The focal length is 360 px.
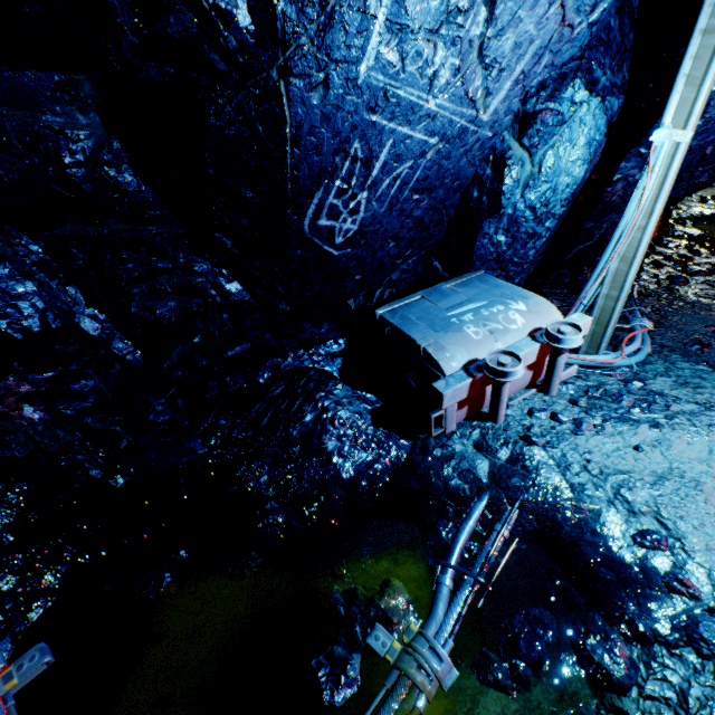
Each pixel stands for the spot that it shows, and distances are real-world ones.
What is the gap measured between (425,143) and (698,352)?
3.42m

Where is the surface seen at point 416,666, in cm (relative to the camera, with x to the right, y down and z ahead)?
(26, 139, 161)

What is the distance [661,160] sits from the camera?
9.00ft

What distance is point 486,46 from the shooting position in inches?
93.9

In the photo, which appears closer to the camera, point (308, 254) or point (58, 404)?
point (58, 404)

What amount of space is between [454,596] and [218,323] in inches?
116

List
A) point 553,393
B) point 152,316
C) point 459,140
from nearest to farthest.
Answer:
point 459,140 < point 553,393 < point 152,316

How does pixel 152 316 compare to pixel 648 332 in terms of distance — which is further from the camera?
pixel 648 332

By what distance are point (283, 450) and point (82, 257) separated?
2.37 metres

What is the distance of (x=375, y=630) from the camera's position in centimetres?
177

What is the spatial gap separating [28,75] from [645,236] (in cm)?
455

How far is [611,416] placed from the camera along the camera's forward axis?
2885mm

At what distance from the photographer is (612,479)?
236cm

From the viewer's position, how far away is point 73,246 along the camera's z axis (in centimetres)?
295

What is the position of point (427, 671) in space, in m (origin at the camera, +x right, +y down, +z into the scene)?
(0.31, 1.41, 1.60)

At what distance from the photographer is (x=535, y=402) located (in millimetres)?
3100

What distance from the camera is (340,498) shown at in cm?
241

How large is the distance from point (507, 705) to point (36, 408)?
3199 mm

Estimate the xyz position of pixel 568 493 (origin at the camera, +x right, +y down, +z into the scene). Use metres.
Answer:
(1.38, 0.89, 2.34)

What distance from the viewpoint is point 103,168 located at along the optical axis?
8.79 feet

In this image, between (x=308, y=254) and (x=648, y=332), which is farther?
(x=648, y=332)

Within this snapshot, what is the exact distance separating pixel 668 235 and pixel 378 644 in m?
9.46

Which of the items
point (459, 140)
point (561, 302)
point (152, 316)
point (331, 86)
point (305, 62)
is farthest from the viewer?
point (561, 302)
